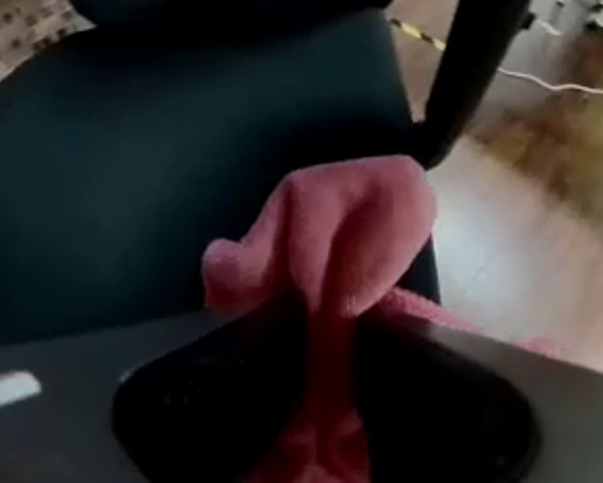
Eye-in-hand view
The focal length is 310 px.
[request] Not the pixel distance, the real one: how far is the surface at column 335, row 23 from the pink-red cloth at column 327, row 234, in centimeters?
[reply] 28.1
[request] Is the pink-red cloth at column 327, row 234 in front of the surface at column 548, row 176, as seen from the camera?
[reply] yes
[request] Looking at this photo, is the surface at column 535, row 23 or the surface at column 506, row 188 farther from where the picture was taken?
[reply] surface at column 535, row 23
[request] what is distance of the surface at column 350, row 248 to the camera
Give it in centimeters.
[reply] 11.2
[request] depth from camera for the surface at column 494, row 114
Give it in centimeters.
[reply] 82.3
